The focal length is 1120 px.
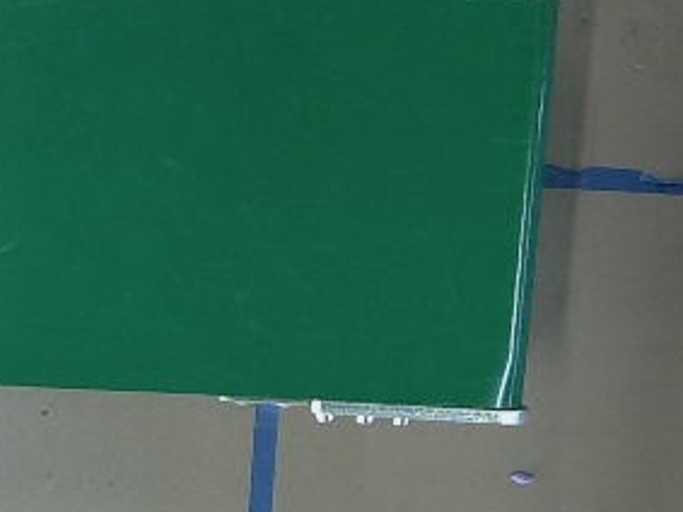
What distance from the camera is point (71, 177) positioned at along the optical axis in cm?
38.2

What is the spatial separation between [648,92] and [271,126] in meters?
0.180

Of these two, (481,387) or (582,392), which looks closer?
(481,387)

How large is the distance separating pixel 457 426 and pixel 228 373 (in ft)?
0.428

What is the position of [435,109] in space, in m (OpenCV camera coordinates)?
(0.033, -0.052, 0.398)

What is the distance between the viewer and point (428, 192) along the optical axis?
40.0 cm

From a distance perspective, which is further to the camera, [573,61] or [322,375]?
[573,61]

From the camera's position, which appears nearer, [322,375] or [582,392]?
[322,375]

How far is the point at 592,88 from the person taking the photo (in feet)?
1.567

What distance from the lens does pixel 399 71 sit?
1.295 ft

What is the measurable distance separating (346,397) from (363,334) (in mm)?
23

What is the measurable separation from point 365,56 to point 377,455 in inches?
7.01

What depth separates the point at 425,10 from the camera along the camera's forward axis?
393 millimetres

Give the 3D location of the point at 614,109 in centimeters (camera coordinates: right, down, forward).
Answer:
(11.5, -6.2, 48.0)

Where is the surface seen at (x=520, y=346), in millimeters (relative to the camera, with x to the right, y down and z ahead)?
(65, 33, 409)

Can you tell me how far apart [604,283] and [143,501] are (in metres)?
0.218

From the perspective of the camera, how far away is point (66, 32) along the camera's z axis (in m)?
0.378

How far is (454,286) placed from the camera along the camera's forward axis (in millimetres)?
404

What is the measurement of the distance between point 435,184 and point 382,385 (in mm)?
74

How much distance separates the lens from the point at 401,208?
40.0 centimetres

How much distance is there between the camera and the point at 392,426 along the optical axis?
0.479m
